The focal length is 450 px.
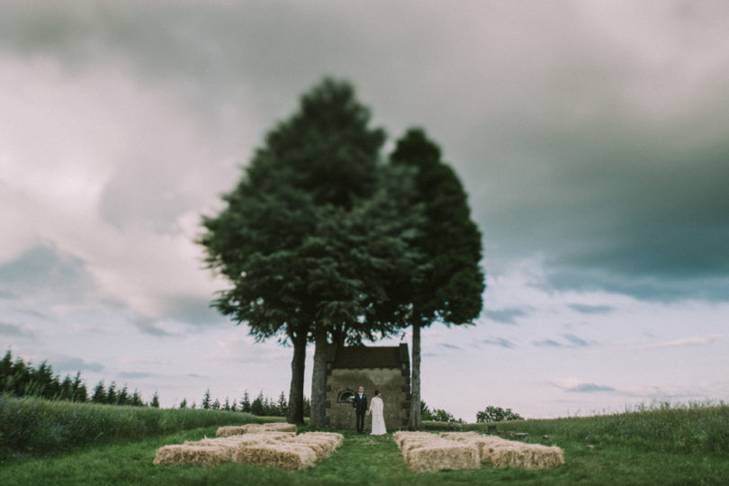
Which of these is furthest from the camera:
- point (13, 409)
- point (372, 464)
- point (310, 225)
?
point (310, 225)

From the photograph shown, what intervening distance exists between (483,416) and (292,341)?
2734 centimetres

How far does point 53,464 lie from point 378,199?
13.2 meters

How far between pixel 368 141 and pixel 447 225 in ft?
29.0

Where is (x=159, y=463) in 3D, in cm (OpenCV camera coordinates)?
(-543, 585, 1186)

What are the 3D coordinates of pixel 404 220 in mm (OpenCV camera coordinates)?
(1778, -1019, 19875)

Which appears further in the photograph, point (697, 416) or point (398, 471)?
point (697, 416)

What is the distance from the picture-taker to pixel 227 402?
44.2 metres

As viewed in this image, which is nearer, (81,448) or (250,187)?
(81,448)

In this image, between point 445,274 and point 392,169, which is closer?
point 392,169

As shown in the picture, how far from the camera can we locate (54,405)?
16.4 m

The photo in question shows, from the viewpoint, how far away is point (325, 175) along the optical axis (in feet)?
57.7

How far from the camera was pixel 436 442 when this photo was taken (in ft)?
39.4

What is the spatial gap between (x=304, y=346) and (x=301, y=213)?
40.6 feet

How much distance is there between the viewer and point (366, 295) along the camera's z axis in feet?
76.1

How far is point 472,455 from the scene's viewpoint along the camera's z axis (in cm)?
1076

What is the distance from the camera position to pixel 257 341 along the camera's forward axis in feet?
94.2

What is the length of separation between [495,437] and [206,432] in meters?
11.9

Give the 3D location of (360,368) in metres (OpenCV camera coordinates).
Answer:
(-0.25, 7.72, 27.53)

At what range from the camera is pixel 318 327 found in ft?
85.6

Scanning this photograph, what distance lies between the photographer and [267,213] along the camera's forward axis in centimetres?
1991

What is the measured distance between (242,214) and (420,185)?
9.29 meters

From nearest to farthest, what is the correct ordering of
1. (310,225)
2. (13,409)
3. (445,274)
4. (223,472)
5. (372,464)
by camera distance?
(223,472), (372,464), (13,409), (310,225), (445,274)
